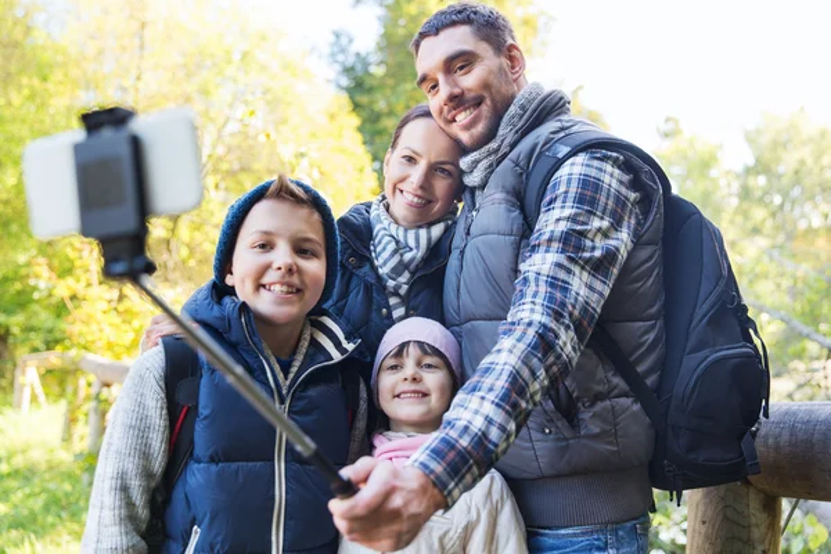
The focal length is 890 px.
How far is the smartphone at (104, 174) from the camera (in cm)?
113.5
